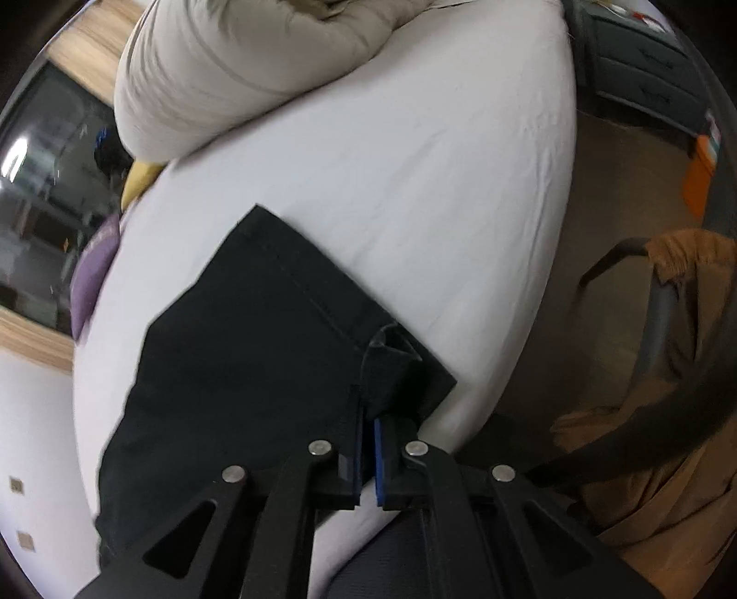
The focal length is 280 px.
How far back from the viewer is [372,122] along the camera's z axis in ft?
0.66

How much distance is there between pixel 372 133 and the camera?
19.4 cm

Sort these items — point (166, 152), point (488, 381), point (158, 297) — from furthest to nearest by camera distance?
1. point (166, 152)
2. point (158, 297)
3. point (488, 381)

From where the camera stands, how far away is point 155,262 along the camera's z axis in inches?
13.01

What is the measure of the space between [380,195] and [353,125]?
11.1cm

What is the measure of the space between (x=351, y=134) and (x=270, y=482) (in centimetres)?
24.8

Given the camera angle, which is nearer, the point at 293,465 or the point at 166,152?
the point at 293,465

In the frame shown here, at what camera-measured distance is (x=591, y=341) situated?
511 mm

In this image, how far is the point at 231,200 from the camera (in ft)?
0.85

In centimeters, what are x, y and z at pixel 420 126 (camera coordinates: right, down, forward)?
(4.1, -14.4, 17.4)

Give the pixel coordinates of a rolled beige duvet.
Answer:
(258,64)

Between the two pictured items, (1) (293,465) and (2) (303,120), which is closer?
(1) (293,465)

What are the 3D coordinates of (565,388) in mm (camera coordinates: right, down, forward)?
(449, 156, 509)

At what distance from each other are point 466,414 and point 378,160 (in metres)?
0.17

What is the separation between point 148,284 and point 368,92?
14.81 inches

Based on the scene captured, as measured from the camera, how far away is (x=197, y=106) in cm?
27.7

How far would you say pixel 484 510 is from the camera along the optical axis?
2.32 inches

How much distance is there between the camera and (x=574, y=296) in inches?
22.06
